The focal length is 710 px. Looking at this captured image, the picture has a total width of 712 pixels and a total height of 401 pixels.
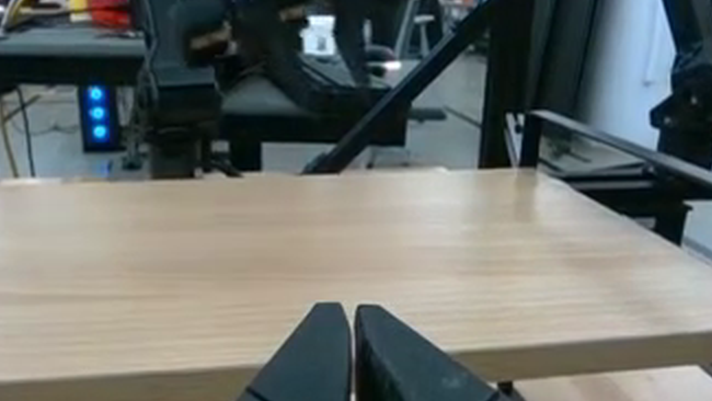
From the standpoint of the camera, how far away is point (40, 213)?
38.2cm

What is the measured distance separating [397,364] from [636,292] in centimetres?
27.6

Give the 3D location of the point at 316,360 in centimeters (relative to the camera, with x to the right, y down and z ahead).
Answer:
(-0.5, 1.9, 8.4)

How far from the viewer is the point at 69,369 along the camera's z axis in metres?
0.237

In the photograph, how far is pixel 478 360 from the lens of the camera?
0.882ft

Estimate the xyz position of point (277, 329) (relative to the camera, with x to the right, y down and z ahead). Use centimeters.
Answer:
(-3.2, 5.1, 27.9)

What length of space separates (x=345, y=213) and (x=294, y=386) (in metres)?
0.339

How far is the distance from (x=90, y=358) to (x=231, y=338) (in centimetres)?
5.2

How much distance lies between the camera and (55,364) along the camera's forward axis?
0.238 m

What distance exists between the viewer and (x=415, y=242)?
14.92 inches

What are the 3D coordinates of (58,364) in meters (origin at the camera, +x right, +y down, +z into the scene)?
(-0.104, 0.057, 0.238)

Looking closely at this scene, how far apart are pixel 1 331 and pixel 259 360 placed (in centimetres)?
10.0

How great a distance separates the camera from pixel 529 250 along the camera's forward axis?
0.374m

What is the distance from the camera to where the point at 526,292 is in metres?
0.327

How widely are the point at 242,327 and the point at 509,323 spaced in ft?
0.359

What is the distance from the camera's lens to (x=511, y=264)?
358 mm

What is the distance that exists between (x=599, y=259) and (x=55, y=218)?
0.286 meters

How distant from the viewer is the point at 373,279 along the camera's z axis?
0.329m
